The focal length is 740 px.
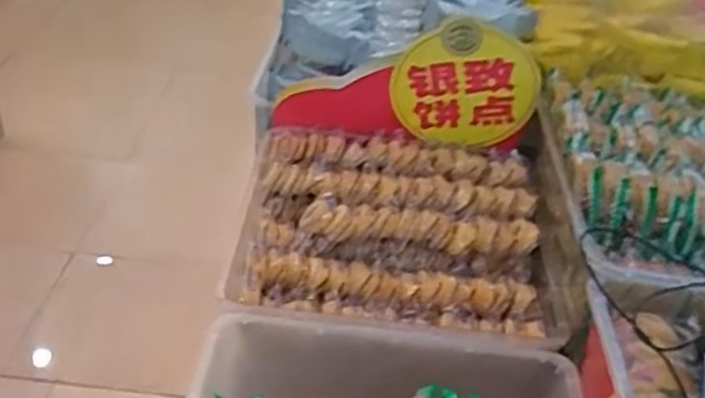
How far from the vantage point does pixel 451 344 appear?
611 millimetres

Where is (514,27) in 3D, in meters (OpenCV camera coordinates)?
(0.168, -0.178, 0.774)

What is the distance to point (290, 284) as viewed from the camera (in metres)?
0.69

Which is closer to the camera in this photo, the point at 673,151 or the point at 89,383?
the point at 673,151

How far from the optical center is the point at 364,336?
2.002 ft

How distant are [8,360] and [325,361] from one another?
3.818 feet

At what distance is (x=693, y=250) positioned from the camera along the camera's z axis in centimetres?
63.8

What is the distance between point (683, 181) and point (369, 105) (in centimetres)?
34.2

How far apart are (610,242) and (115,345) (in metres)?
1.24

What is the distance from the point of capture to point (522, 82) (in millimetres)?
796

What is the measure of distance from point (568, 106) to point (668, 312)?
228 millimetres

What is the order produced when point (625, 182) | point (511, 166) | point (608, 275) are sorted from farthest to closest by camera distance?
point (511, 166), point (625, 182), point (608, 275)

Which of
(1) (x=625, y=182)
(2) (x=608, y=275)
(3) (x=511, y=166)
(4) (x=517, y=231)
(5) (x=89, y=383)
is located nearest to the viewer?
(2) (x=608, y=275)

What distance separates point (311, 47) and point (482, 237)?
282 mm

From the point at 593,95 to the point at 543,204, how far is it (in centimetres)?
11.8

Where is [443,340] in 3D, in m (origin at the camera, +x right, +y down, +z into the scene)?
(0.075, 0.116, 0.611)

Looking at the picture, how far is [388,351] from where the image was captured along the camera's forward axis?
2.004ft

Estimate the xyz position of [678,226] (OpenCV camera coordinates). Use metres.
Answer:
(0.274, 0.023, 0.625)

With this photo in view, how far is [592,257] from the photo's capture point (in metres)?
0.57

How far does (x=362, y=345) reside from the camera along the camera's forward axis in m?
0.61

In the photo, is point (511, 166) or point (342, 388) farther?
point (511, 166)

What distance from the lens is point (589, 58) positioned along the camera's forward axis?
0.79 meters

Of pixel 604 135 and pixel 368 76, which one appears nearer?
pixel 604 135
